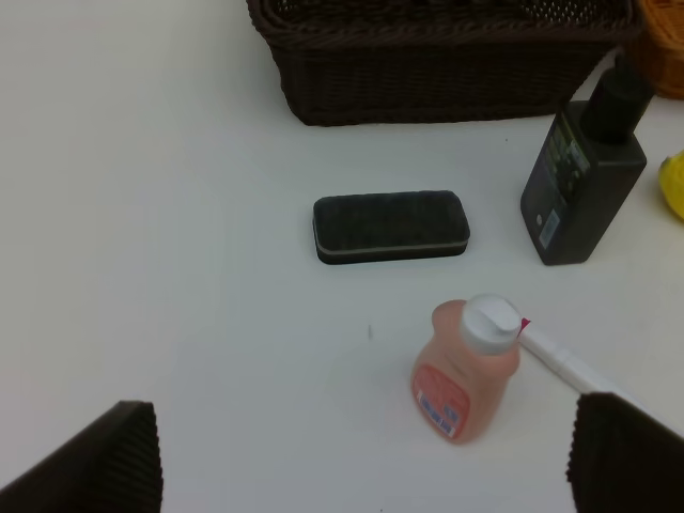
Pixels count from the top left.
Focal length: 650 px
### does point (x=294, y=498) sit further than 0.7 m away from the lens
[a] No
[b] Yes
[a] No

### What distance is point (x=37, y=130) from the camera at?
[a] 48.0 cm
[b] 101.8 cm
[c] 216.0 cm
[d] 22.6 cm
[a] 48.0 cm

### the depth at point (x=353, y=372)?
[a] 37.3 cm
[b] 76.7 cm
[a] 37.3 cm

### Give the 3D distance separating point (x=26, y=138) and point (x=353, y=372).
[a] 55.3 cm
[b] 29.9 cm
[b] 29.9 cm

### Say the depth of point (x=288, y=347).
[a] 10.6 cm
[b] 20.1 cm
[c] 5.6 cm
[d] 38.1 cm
[d] 38.1 cm

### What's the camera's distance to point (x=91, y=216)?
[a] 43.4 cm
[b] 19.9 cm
[a] 43.4 cm

